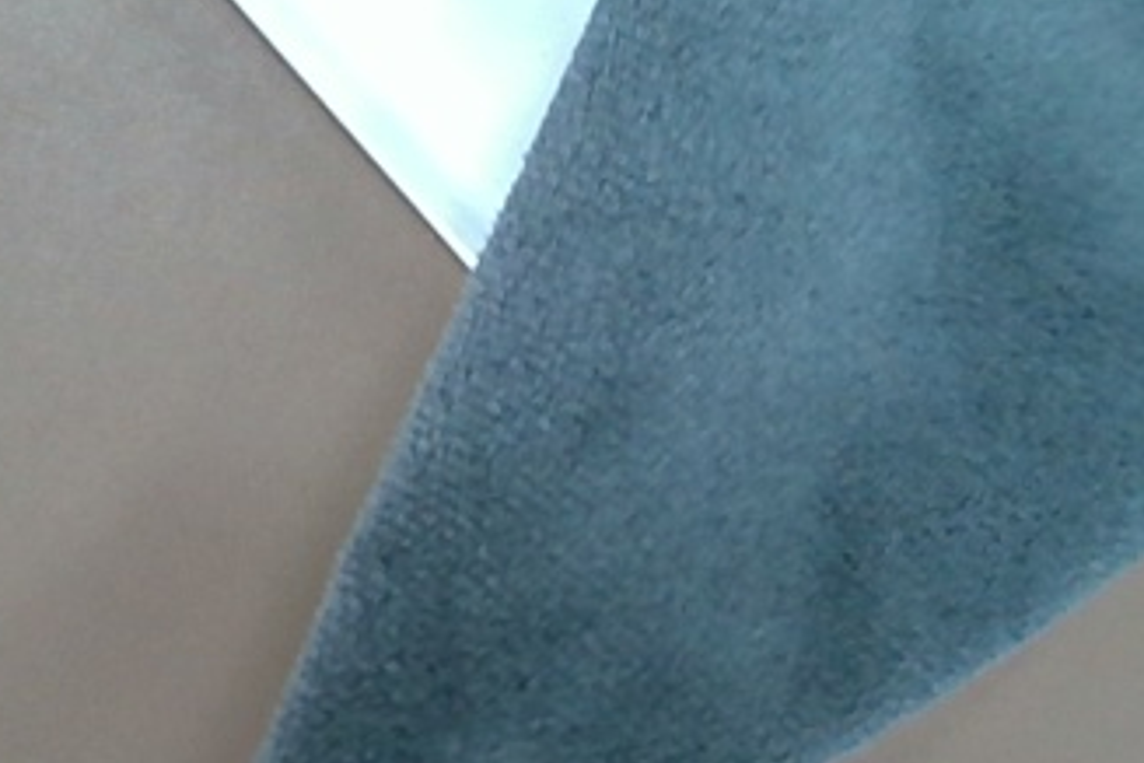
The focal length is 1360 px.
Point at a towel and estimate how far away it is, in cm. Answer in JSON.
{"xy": [991, 166], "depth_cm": 20.1}
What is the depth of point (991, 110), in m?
0.203
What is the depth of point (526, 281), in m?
0.173
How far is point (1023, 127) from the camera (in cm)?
20.3
